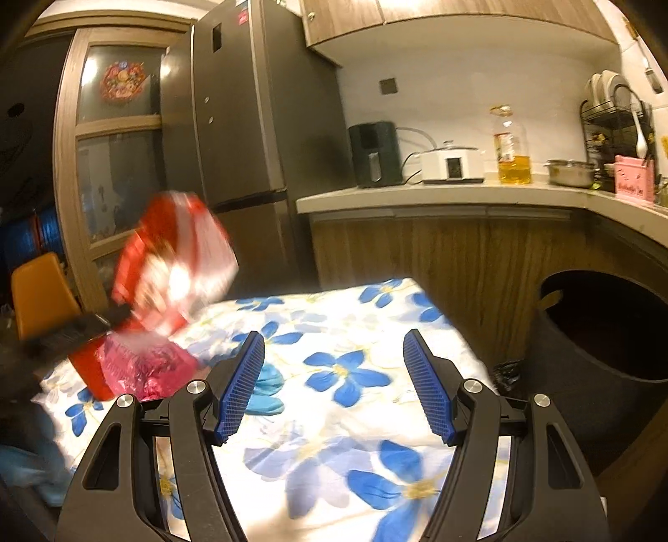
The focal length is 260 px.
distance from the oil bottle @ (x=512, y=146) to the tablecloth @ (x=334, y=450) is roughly 111.1 cm
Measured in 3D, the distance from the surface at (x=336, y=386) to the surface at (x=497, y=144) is 107.1 cm.
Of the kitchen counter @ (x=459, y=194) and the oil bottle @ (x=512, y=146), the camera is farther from the oil bottle.
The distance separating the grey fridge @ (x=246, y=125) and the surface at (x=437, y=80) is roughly 94.2 cm.
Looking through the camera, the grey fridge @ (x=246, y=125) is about 72.7 cm away.
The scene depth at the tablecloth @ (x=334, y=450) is 16.6 cm.
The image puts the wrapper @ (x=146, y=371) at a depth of 20.7 cm.
